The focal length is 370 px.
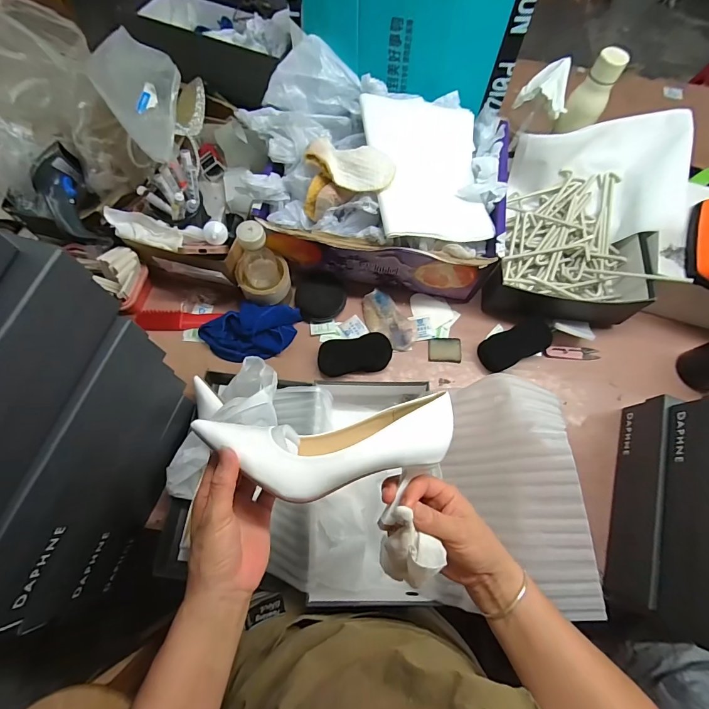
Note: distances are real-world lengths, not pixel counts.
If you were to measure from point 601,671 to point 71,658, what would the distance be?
1.459m

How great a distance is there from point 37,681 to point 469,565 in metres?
1.442

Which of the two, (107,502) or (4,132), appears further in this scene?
(4,132)

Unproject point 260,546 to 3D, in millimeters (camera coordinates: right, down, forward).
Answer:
(-86, 176, 343)

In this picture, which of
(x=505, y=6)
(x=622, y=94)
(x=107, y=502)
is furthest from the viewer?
(x=622, y=94)

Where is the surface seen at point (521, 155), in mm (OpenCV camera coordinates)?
(315, -374, 703)

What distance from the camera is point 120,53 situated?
507 mm

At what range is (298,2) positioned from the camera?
22.51 inches

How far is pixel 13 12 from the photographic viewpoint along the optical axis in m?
0.579

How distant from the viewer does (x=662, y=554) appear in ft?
1.612

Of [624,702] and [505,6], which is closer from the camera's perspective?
[624,702]

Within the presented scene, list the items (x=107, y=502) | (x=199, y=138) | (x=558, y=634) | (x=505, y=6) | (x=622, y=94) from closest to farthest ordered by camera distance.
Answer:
(x=558, y=634) → (x=107, y=502) → (x=505, y=6) → (x=199, y=138) → (x=622, y=94)

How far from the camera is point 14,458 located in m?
0.307

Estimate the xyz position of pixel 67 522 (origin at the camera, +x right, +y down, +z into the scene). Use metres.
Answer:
(-0.295, 0.173, 0.384)

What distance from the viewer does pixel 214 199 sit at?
0.718m

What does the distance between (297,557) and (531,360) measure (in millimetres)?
516

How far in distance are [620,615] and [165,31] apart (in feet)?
4.348

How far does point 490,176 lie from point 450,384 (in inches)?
13.89

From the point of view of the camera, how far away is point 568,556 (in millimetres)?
388

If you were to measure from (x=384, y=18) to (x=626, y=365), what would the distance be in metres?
0.700

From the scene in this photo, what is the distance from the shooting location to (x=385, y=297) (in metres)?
0.688

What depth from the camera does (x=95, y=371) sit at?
0.360 metres

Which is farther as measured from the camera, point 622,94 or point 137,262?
point 622,94
